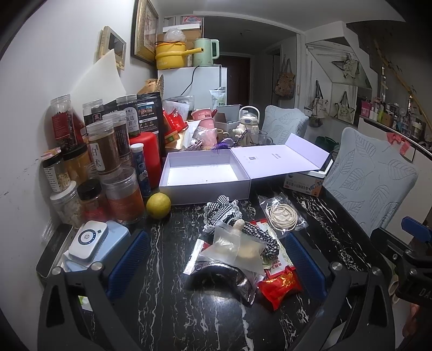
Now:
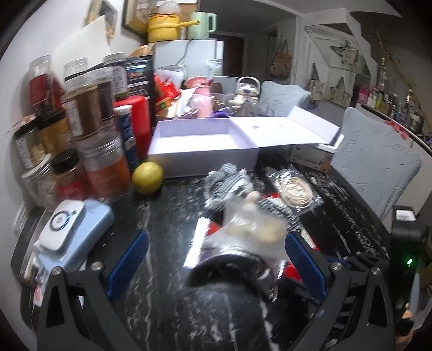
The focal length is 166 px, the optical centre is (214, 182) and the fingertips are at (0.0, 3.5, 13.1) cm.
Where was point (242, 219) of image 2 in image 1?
[223, 240]
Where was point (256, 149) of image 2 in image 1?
[249, 181]
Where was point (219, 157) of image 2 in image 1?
[217, 189]
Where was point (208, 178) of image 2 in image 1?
[205, 207]
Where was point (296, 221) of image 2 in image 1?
[273, 243]
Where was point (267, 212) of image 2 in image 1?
[250, 235]
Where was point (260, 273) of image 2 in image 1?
[239, 281]
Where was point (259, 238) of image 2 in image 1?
[238, 255]
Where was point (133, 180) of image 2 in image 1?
[147, 207]
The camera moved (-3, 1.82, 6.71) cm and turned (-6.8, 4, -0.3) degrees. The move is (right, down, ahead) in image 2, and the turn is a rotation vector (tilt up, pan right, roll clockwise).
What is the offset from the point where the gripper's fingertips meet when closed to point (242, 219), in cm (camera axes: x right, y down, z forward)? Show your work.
Same point in image 1: (223, 240)
Lens distortion: small
With the camera's turn undone = (223, 240) rotated by (6.8, -4, 0.3) degrees = (211, 219)
Parallax in x = 211 − 242 = -31 px
Pixels from centre = 211 − 214 = -3 px
Depth = (focal length × move right − pixels from centre × move ahead) ÷ parallax = (166 × (-3) − (-3) × 6.71) ÷ (-31) = (-498 − (-20.13)) ÷ (-31) = -477.87 ÷ (-31) = 15.4 cm
Right of the camera = (x − centre x) × depth ÷ focal length = (242 − 214) × 15.4 ÷ 166 = 2.6 cm
Down from the camera = (y − centre y) × depth ÷ focal length = (219 − 182) × 15.4 ÷ 166 = 3.4 cm
Offset = (right, down, depth) − fingertips = (2.6, 3.4, 15.4) − (0.0, 3.5, 13.1) = (2.6, -0.1, 2.3) cm
Would closing now pinch that exact spot? no
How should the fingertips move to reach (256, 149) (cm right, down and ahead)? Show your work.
Same point in image 1: (249, 181)
Lens distortion: small
With the camera's turn undone = (249, 181) rotated by (6.8, -4, 0.3) degrees = (237, 161)
Parallax in x = 237 − 256 = -19 px
Pixels from centre = 237 − 214 = 23 px
Depth = (focal length × move right − pixels from centre × move ahead) ÷ parallax = (166 × (-3) − 23 × 6.71) ÷ (-19) = (-498 − 154.33) ÷ (-19) = -652.33 ÷ (-19) = 34.3 cm
Right of the camera ≈ 8.9 cm
Down from the camera ≈ -7.0 cm
Offset = (right, down, depth) − fingertips = (8.9, -7.0, 34.3) − (0.0, 3.5, 13.1) = (8.9, -10.5, 21.2) cm
Would closing now pinch that exact spot? no
